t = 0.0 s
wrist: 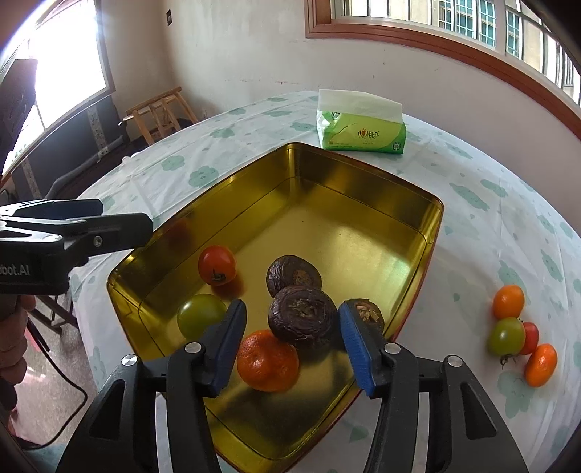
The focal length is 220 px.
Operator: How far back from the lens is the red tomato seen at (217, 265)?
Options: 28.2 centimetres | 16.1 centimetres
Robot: 16.1 centimetres
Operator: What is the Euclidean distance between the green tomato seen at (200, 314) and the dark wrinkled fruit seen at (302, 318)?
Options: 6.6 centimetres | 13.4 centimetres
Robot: 6.6 centimetres
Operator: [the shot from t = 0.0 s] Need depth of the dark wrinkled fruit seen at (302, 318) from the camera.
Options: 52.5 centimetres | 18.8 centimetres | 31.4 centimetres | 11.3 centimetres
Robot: 11.3 centimetres
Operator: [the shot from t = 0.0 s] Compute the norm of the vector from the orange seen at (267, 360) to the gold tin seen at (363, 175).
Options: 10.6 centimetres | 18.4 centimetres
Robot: 18.4 centimetres
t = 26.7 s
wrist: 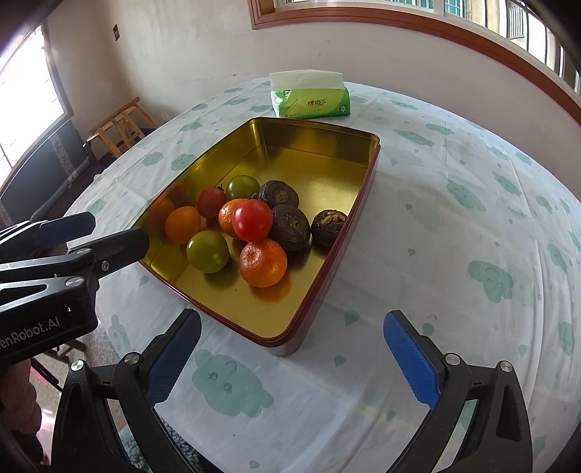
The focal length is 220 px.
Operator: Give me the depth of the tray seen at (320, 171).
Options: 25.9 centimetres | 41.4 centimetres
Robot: 25.9 centimetres
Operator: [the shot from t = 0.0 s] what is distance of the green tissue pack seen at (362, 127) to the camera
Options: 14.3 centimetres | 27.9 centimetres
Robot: 27.9 centimetres
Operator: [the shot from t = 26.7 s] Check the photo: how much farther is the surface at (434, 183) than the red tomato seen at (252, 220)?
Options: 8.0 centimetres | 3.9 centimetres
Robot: 8.0 centimetres
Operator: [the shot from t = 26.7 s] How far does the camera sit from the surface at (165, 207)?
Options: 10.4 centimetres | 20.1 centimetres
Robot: 20.1 centimetres
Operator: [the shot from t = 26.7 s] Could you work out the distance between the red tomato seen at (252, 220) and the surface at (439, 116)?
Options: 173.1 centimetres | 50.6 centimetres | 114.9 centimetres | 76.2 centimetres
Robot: 50.6 centimetres
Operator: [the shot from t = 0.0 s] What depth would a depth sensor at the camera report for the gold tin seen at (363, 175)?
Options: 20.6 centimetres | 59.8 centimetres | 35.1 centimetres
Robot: 20.6 centimetres
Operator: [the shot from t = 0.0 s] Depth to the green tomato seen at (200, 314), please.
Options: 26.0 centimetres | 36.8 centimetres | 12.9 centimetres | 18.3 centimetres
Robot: 12.9 centimetres
